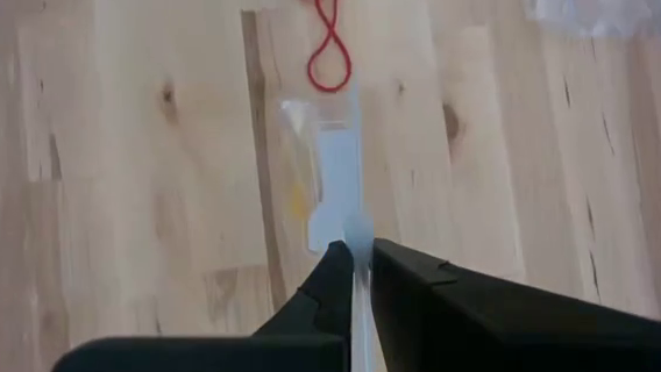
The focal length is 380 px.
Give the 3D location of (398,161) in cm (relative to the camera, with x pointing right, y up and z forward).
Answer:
(4.6, 1.7, 25.7)

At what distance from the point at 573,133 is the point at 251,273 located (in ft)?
0.83

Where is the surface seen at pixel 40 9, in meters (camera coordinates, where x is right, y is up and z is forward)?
(-0.178, 0.108, 0.224)

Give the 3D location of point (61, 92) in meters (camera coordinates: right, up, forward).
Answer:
(-0.163, 0.057, 0.222)

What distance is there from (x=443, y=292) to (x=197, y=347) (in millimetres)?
42

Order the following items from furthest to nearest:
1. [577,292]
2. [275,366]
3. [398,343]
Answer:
[577,292] > [398,343] > [275,366]

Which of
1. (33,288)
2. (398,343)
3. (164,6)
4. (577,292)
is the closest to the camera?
(398,343)

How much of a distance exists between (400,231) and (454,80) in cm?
11.4

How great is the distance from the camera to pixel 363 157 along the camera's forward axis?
0.25 meters

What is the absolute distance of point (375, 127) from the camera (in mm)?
256

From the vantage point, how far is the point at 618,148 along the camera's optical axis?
0.29 meters

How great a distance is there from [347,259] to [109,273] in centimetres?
18.9

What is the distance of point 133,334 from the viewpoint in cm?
21.8

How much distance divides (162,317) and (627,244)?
329 mm

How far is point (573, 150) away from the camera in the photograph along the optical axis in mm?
282

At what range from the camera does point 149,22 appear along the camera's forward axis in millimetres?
235

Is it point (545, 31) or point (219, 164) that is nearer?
point (219, 164)

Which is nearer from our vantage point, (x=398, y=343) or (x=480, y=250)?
(x=398, y=343)

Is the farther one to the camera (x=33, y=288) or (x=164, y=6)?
(x=164, y=6)

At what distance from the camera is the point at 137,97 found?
0.756 feet

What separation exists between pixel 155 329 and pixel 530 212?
260 mm

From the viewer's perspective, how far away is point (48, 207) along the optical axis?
216mm

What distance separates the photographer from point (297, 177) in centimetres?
24.4
